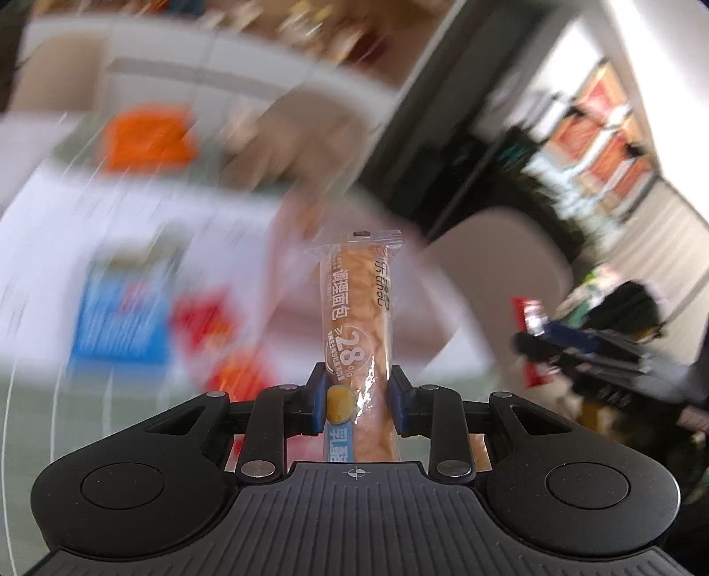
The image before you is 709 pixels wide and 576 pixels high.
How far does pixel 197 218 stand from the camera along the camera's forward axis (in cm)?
39.4

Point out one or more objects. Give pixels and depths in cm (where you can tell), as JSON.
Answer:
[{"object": "long clear-wrapped bread stick", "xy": [361, 310]}, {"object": "blue packet", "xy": [120, 319], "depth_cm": 23.2}]

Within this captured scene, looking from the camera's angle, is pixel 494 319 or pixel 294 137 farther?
pixel 494 319

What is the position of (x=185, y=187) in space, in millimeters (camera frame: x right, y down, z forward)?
(-248, -157, 425)

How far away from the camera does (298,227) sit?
1.442 ft

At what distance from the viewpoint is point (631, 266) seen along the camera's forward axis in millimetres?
3297

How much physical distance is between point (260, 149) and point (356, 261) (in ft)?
1.30

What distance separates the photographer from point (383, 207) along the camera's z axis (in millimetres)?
2634

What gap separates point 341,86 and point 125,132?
1.08 m

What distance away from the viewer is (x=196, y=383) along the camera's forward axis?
0.819ft

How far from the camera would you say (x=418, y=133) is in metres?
2.94

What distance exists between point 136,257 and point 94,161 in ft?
0.80

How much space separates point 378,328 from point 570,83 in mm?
2882

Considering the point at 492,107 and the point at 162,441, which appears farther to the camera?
the point at 492,107

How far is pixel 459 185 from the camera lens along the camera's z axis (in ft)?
7.47

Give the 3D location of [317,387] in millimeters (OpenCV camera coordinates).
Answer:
(-13, 31, 108)

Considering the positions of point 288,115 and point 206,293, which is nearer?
point 206,293

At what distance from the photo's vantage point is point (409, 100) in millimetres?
2719
